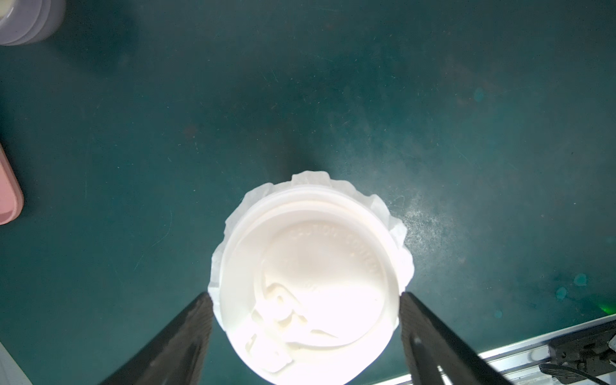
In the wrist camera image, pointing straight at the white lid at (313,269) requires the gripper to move up.
